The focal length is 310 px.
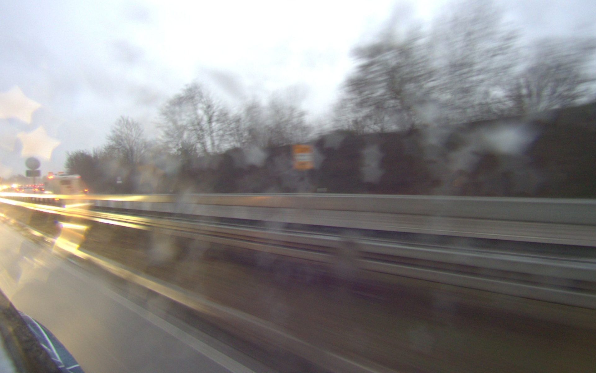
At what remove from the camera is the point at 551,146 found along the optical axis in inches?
625

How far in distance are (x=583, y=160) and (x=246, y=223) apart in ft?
59.4

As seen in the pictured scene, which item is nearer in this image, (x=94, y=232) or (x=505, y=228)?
(x=505, y=228)

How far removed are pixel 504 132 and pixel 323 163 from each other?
13057 mm

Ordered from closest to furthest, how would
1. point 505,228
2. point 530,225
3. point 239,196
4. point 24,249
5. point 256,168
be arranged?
point 530,225 → point 505,228 → point 24,249 → point 256,168 → point 239,196

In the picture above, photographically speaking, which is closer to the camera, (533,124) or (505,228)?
(505,228)

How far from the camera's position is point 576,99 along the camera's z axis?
16692mm

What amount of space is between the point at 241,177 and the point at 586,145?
97.6 feet

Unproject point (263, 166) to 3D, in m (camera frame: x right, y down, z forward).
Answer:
(-2.82, -1.74, 29.39)

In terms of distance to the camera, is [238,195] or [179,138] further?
[179,138]

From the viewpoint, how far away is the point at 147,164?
50.6m

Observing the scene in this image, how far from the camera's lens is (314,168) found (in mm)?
26476

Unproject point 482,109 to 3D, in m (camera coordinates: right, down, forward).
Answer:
(11.51, -4.49, 18.84)

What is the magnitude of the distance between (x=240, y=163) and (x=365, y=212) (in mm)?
31382

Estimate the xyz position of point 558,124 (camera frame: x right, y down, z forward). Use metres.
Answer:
(15.75, -3.51, 18.40)

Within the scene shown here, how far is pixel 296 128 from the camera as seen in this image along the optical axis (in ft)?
83.9

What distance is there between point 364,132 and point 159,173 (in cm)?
3574

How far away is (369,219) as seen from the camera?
12.0ft

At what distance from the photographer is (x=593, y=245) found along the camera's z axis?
2.76 metres

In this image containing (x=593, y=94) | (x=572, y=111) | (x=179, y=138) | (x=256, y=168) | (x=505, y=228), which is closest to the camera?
(x=505, y=228)

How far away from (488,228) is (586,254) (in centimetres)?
74

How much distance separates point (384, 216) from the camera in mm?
3404

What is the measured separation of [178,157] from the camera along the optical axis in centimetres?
4657
